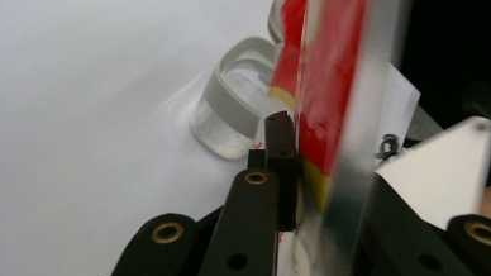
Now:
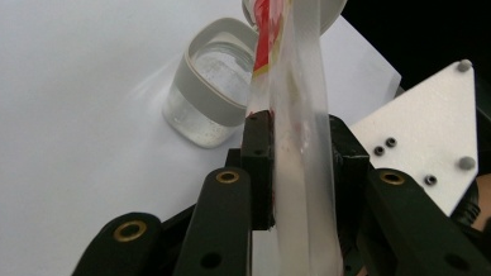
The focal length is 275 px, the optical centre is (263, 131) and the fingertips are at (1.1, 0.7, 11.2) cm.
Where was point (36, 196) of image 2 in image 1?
[73, 202]
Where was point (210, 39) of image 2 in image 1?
[238, 56]
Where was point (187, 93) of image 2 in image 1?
[215, 104]
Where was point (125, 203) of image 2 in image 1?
[154, 211]
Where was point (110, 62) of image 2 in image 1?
[142, 78]
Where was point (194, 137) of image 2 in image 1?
[219, 149]
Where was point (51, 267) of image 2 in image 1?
[85, 271]
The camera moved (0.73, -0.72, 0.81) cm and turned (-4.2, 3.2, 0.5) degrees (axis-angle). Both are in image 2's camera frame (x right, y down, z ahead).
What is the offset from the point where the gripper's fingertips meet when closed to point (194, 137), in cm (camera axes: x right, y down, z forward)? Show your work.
Match in image 1: (219, 149)
Lens distortion: small
With the camera's turn undone = (219, 149) rotated by (4.2, -3.2, -0.5) degrees = (203, 129)
Shift in x = 203 − 194 = 9 px, too small to triangulate
Depth ≈ 26.5 cm
Right of the camera = (x − centre x) × depth ÷ focal length = (194 − 263) × 26.5 ÷ 275 = -6.6 cm
Down from the camera = (y − centre y) × depth ÷ focal length = (137 − 131) × 26.5 ÷ 275 = 0.6 cm
Offset = (right, down, depth) − fingertips = (-6.6, 0.6, 26.5) − (1.1, 0.7, 11.2) = (-7.7, -0.1, 15.3) cm
Between the fingers? no
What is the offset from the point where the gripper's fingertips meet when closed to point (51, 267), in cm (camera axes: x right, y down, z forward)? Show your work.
Match in image 1: (85, 271)
Lens distortion: small
With the camera's turn undone = (85, 271) rotated by (4.2, -3.2, -0.5) degrees = (70, 253)
Shift in x = 70 − 51 = 19 px
Pixels from centre = 70 − 263 = -193 px
Depth = (focal length × move right − pixels from centre × move ahead) ÷ shift = (275 × 0.73 − (-193) × 0.81) ÷ 19 = (200.75 − (-156.33)) ÷ 19 = 357.08 ÷ 19 = 18.8 cm
Right of the camera ≈ -14.7 cm
Down from the camera ≈ 9.5 cm
Offset = (right, down, depth) − fingertips = (-14.7, 9.5, 18.8) − (1.1, 0.7, 11.2) = (-15.8, 8.8, 7.6) cm
Between the fingers? no
